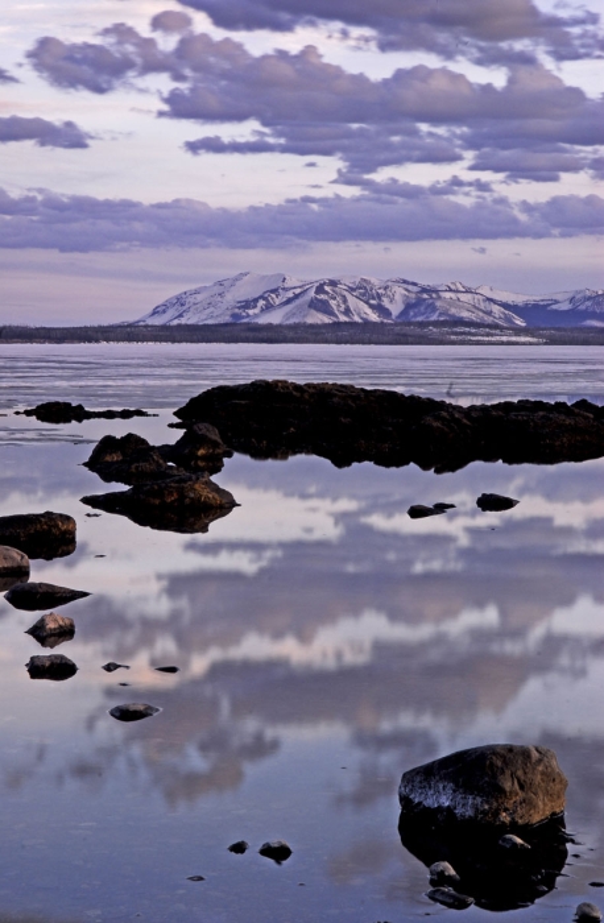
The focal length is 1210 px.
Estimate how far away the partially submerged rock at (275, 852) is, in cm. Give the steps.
Edge pixels: (262, 844), (289, 857)
Physical span ≈ 21.2 cm
Span in the image = √((289 − 262)² + (857 − 844)²) = 30 px
Depth = focal length × physical span / span in the image = 1210 × 21.2 / 30 = 855.1 cm
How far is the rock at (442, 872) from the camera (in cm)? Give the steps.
Edge pixels: (428, 877), (459, 877)
Physical span ≈ 21.3 cm
Span in the image = 459 − 428 = 31 px
Depth = focal length × physical span / span in the image = 1210 × 21.3 / 31 = 831.4 cm
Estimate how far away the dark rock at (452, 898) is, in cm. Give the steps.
Edge pixels: (429, 889), (470, 906)
Physical span ≈ 29.0 cm
Span in the image = √((470 − 429)² + (906 − 889)²) = 44 px
Depth = focal length × physical span / span in the image = 1210 × 29.0 / 44 = 797.5 cm
